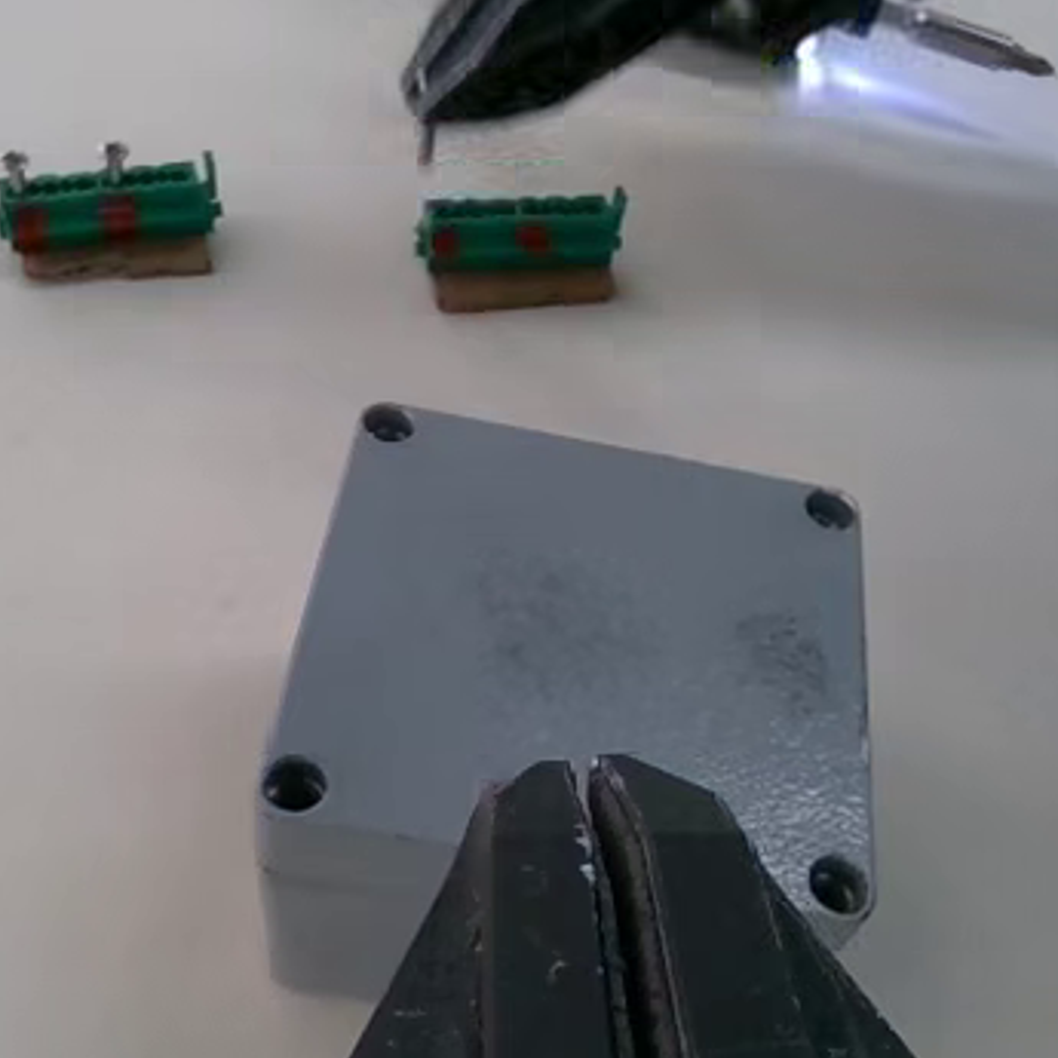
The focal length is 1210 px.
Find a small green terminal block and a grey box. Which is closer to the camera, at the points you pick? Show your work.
Small green terminal block: at (108, 222), depth ~ 26.4 cm
Grey box: at (532, 596), depth ~ 16.4 cm
Depths: 16.4 < 26.4
Answer: grey box
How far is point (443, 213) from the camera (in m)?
0.275
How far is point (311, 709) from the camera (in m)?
0.150
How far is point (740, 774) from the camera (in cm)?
15.3
